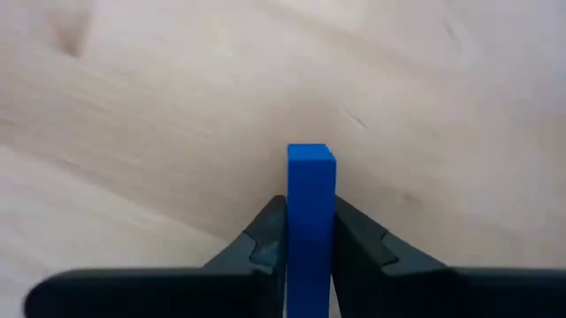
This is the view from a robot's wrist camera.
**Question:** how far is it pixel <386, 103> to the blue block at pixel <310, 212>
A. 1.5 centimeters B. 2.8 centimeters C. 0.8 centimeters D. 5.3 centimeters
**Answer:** D

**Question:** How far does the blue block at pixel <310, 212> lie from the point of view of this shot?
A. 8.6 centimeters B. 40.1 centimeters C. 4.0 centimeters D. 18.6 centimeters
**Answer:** A

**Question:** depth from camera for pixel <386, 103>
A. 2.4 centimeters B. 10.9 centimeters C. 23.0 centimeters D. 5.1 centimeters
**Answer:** B

